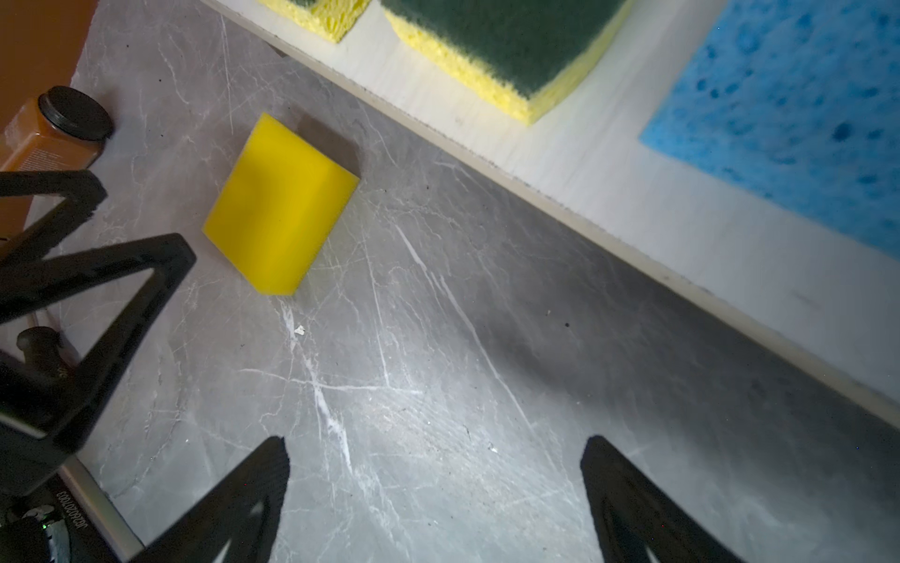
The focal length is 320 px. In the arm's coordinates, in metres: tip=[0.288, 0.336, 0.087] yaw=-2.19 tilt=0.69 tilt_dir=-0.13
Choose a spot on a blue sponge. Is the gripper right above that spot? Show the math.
Blue sponge: at (779, 112)
Going straight down, the gripper lands at: (487, 395)
Gap right in the picture ≈ 0.084 m
Gap up in the picture ≈ 0.080 m
Picture right, in the arm's axes = (cos(yaw), sin(yaw)) = (cos(-2.19), sin(-2.19)) = (-0.580, -0.814)
Picture up, in the arm's axes = (-sin(yaw), cos(yaw)) = (0.814, -0.580)
Move = gap right × picture right + gap up × picture up = 0.084 × (-0.580, -0.814) + 0.080 × (0.814, -0.580) = (0.016, -0.115) m
Goal = tip + move = (0.288, 0.336) + (0.016, -0.115) = (0.304, 0.221) m
Distance to move = √(0.016² + (-0.115)²) = 0.116 m
Lined up (within 0.02 m)? 0.116 ≥ 0.02, so no
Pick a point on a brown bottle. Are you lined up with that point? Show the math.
Brown bottle: at (67, 112)
Going straight down, the gripper lands at: (487, 395)
Gap right in the picture ≈ -0.357 m
Gap up in the picture ≈ 0.204 m
Picture right, in the arm's axes = (cos(yaw), sin(yaw)) = (cos(-2.19), sin(-2.19)) = (-0.580, -0.814)
Picture up, in the arm's axes = (-sin(yaw), cos(yaw)) = (0.814, -0.580)
Move = gap right × picture right + gap up × picture up = -0.357 × (-0.580, -0.814) + 0.204 × (0.814, -0.580) = (0.373, 0.172) m
Goal = tip + move = (0.288, 0.336) + (0.373, 0.172) = (0.661, 0.508) m
Distance to move = √(0.373² + 0.172²) = 0.411 m
Lined up (within 0.02 m)? 0.411 ≥ 0.02, so no
